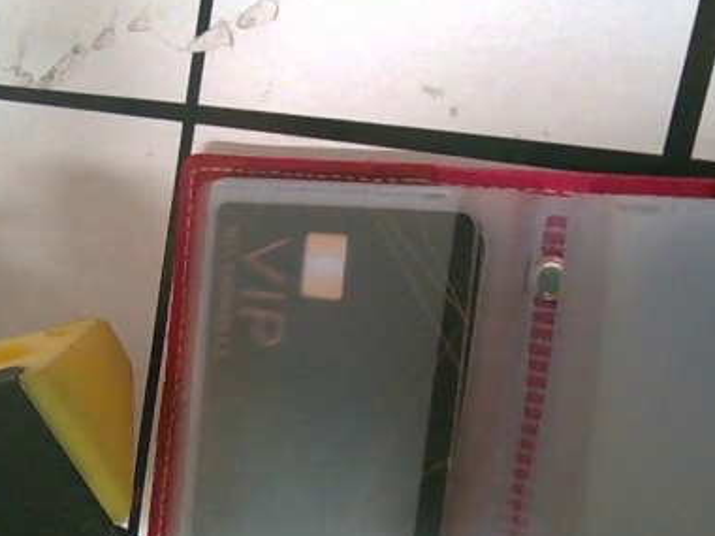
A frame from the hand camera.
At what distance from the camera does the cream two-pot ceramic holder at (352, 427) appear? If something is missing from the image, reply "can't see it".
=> can't see it
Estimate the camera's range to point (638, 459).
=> It's about 102 millimetres away.
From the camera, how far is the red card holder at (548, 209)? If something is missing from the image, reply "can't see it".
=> Roughly 109 millimetres.
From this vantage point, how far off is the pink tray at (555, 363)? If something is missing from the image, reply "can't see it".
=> can't see it
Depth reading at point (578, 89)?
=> Looks like 116 millimetres.
